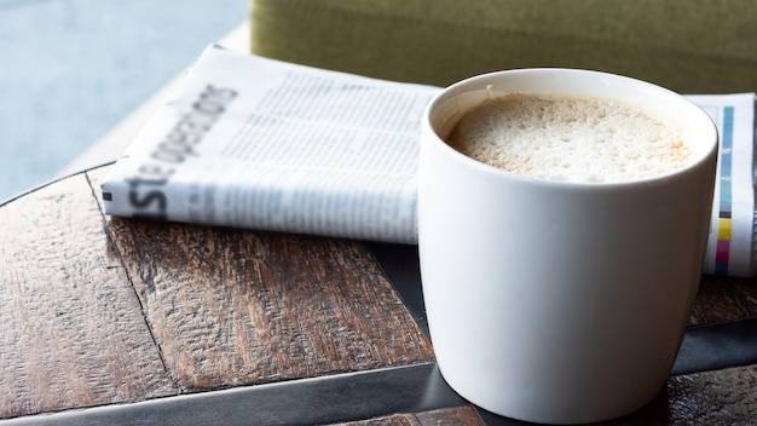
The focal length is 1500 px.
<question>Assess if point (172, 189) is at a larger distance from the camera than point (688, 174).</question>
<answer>Yes.</answer>
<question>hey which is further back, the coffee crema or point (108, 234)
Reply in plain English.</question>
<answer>I'd go with point (108, 234).</answer>
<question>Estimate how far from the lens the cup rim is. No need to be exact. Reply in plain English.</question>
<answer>45cm or so.</answer>
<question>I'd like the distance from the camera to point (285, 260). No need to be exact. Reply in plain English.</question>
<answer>About 51cm.</answer>
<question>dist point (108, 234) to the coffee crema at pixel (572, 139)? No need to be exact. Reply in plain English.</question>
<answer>Roughly 18cm.</answer>
